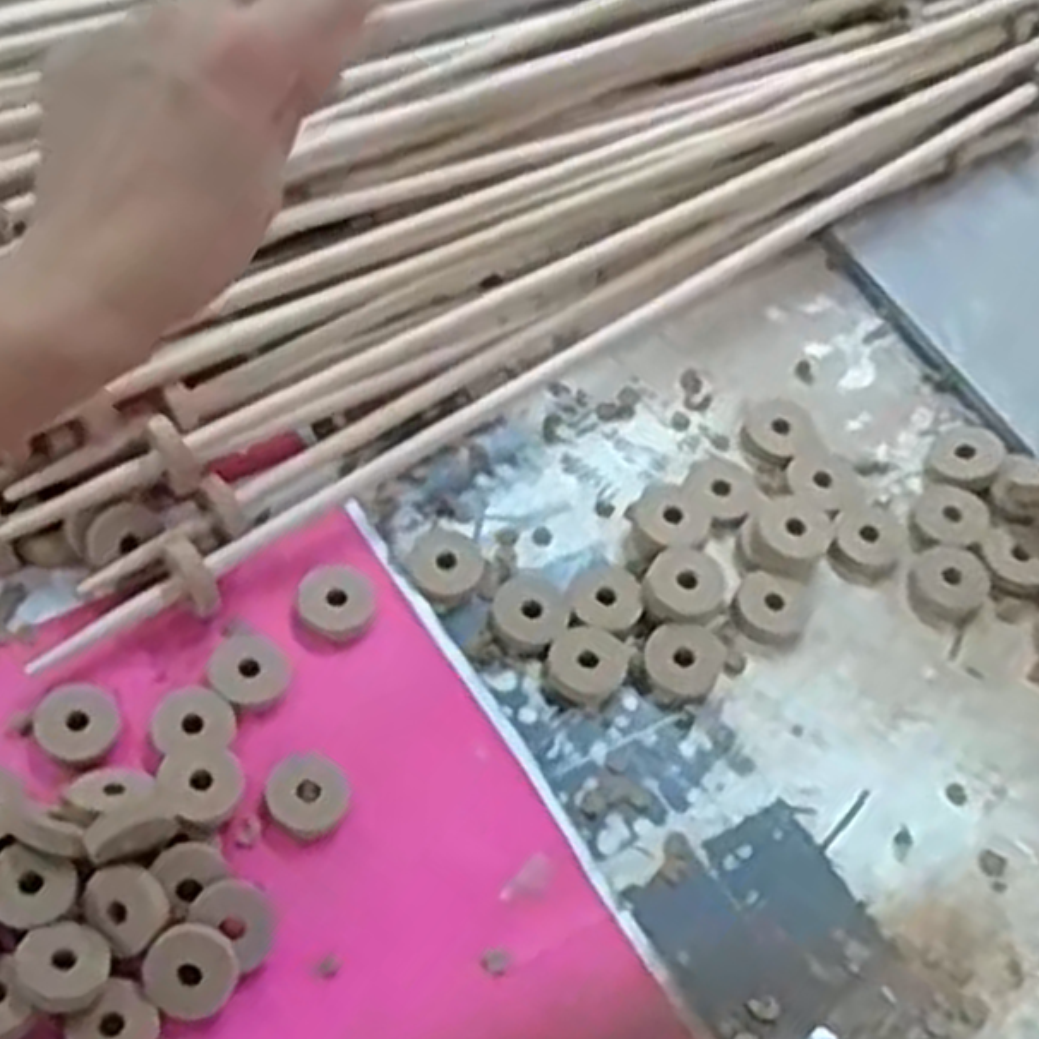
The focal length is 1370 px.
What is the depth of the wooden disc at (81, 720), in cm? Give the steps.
Endpoints: (30, 724), (122, 724)
Real span ≈ 3.9 cm
Span in pixels = 122 - 30 = 92 px
Distance = focal length * real span / span in pixels = 1370 * 3.9 / 92 = 58.1 cm
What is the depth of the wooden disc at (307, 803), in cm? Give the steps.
Endpoints: (305, 752), (305, 843)
Real span ≈ 3.8 cm
Span in pixels = 843 - 752 = 91 px
Distance = focal length * real span / span in pixels = 1370 * 3.8 / 91 = 57.2 cm
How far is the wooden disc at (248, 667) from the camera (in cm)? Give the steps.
Endpoints: (217, 645), (282, 698)
Real span ≈ 3.7 cm
Span in pixels = sqrt((282 - 217)^2 + (698 - 645)^2) = 84 px
Distance = focal length * real span / span in pixels = 1370 * 3.7 / 84 = 60.3 cm
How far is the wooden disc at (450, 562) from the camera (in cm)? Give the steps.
Endpoints: (418, 537), (475, 594)
Real span ≈ 3.7 cm
Span in pixels = sqrt((475 - 418)^2 + (594 - 537)^2) = 81 px
Distance = focal length * real span / span in pixels = 1370 * 3.7 / 81 = 62.6 cm
